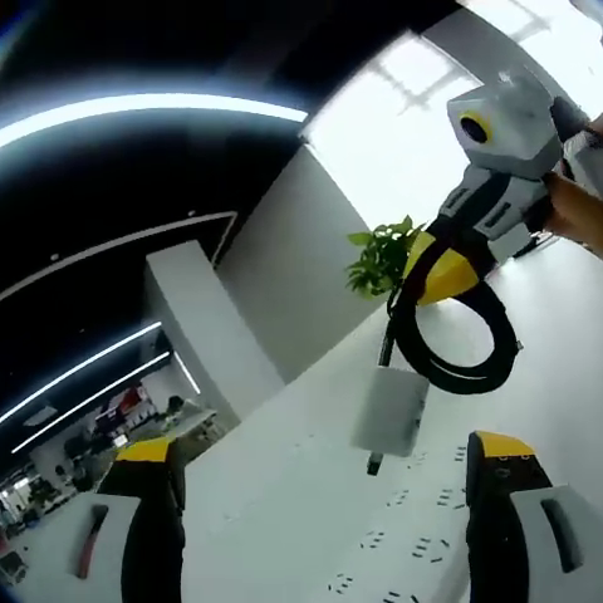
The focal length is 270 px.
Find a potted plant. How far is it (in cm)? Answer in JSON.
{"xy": [374, 263], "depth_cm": 92.8}
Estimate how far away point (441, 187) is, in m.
1.83
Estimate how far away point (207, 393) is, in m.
2.72
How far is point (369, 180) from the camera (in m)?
2.15
